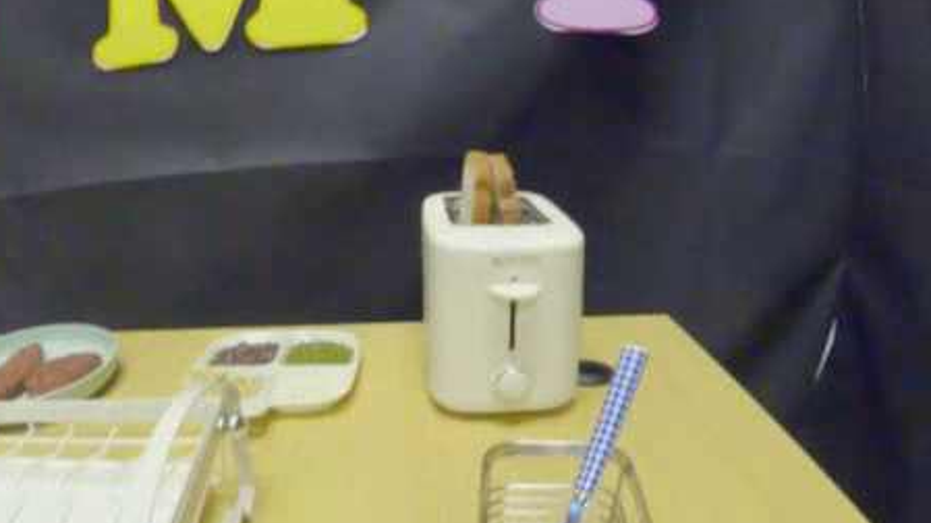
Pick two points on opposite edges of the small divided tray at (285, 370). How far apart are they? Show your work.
Physical span ≈ 13.9 cm
Edges: (214, 373), (357, 373)
Span in pixels = 357 − 214 = 143 px
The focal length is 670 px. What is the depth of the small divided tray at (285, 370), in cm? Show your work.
Distance from the camera = focal length × physical span / span in pixels = 670 × 13.9 / 143 = 65.1 cm
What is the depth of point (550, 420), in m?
0.55
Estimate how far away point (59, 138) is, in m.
0.74
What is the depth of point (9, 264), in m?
0.80
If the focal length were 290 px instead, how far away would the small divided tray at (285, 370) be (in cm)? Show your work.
Distance from the camera = focal length × physical span / span in pixels = 290 × 13.9 / 143 = 28.2 cm
